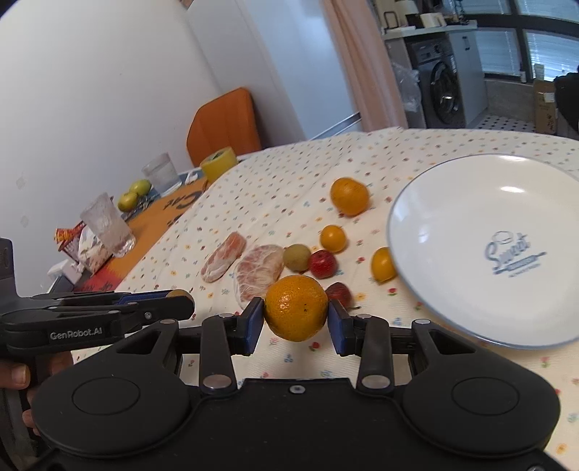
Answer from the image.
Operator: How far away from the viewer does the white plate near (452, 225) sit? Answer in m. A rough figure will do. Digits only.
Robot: 0.21
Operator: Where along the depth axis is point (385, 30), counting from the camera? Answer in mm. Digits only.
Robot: 1148
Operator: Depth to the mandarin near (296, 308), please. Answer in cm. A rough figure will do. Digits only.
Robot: 13
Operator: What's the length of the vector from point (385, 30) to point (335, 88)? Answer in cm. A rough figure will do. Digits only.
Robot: 68
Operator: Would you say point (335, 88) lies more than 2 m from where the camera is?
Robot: no
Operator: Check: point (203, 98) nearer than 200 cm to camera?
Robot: yes
